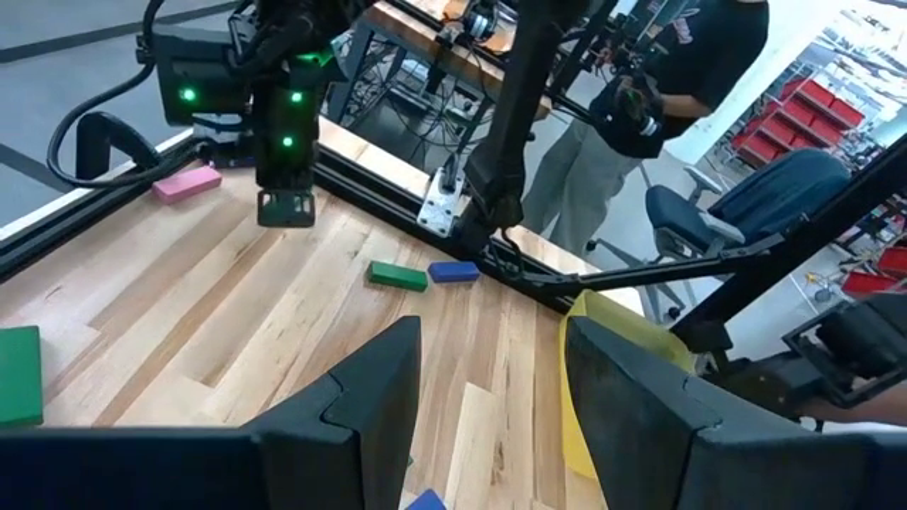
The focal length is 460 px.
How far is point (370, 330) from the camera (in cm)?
50.8
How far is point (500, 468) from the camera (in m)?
0.462
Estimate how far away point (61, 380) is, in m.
0.337
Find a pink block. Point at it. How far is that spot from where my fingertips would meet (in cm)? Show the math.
Where the fingertips would meet: pixel (499, 339), depth ≈ 11.0 cm
Pink block: pixel (187, 180), depth ≈ 51.7 cm
Forward = object depth − fingertip depth = 51.7 − 11.0 = 40.7 cm
Right of the fingertips ≈ -31.5 cm
Down from the fingertips ≈ -10.8 cm
Straight-line distance = √(forward² + right² + down²) = √(40.7² + (-31.5)² + (-10.8)²) = 52.6 cm
